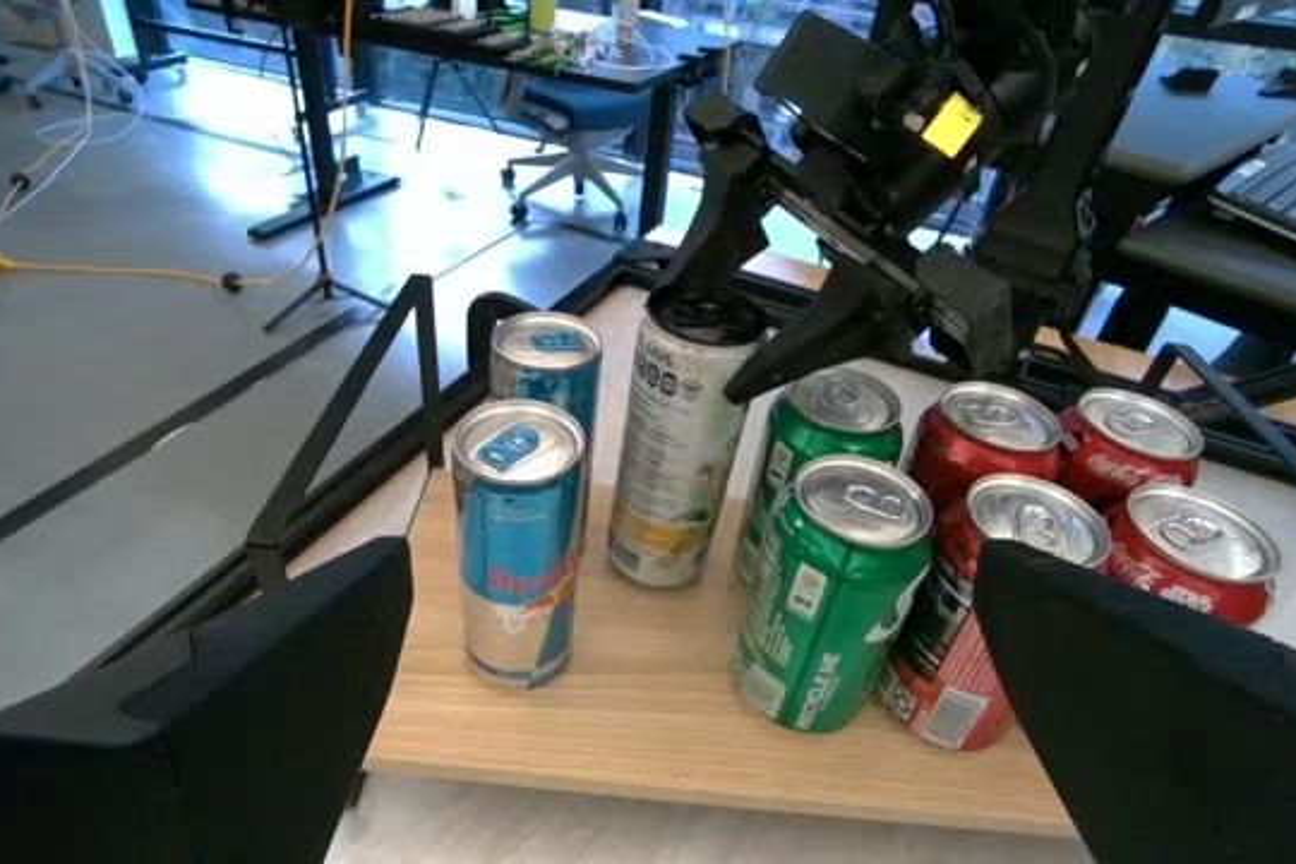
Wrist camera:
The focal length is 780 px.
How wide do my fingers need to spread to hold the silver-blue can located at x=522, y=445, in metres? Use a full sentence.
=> To grasp the silver-blue can located at x=522, y=445, the gripper must open about 0.049 m.
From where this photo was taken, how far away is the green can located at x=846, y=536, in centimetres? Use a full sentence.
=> Measured from the camera, the green can located at x=846, y=536 is 29.1 cm away.
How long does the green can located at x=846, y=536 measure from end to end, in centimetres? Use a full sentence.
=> From one end to the other, the green can located at x=846, y=536 is roughly 12.5 cm.
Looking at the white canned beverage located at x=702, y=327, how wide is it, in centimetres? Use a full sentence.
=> The span of the white canned beverage located at x=702, y=327 from edge to edge is 5.1 cm.
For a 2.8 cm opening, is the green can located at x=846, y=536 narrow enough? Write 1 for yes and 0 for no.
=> 0
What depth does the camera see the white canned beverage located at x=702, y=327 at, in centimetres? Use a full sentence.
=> The white canned beverage located at x=702, y=327 is at a depth of 33.8 cm.
